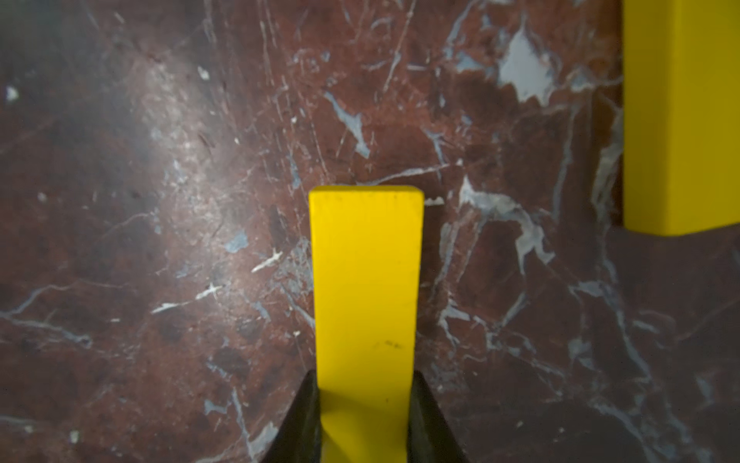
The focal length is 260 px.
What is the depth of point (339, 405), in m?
0.081
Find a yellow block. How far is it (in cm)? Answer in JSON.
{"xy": [366, 220], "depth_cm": 6.7}
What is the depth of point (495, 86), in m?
0.082
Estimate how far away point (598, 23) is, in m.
0.079
